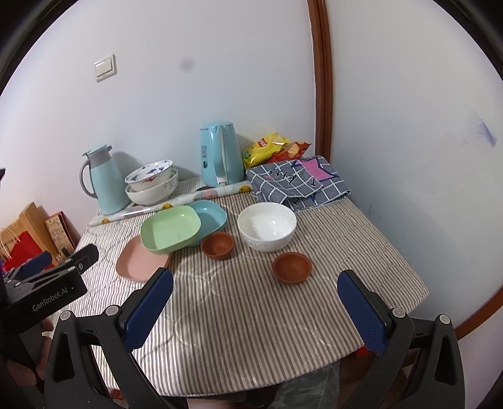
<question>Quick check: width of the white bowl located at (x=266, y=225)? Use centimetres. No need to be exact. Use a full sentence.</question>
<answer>Width-wise, the white bowl located at (x=266, y=225) comes in at 12 centimetres.</answer>
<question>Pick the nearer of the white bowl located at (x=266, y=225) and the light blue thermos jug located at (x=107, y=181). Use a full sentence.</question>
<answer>The white bowl located at (x=266, y=225) and the light blue thermos jug located at (x=107, y=181) differ in depth, and the closer of them is the white bowl.</answer>
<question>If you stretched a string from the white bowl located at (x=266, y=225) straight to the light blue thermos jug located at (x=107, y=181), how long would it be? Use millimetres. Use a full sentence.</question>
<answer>From the white bowl located at (x=266, y=225) to the light blue thermos jug located at (x=107, y=181) it is 543 millimetres.</answer>
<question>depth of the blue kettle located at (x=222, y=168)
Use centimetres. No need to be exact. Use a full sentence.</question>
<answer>The distance from the camera to the blue kettle located at (x=222, y=168) is 53 centimetres.</answer>
